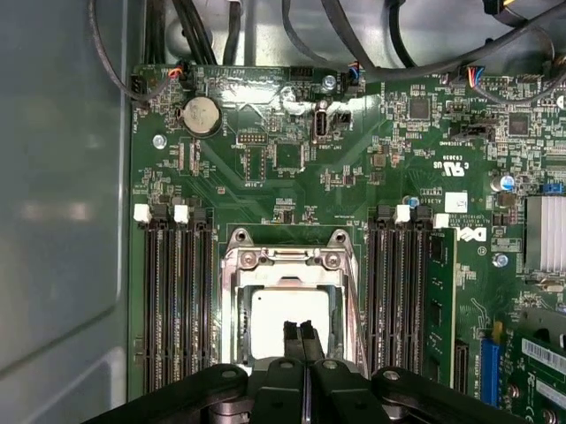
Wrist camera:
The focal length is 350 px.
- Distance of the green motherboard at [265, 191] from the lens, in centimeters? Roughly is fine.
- 20 cm
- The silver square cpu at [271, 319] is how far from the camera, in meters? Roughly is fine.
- 0.19 m
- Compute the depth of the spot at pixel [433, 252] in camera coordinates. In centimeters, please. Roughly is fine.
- 19 cm
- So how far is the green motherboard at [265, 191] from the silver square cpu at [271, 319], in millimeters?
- 71 mm
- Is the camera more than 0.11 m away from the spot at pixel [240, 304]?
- yes
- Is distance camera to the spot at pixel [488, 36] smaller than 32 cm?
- yes
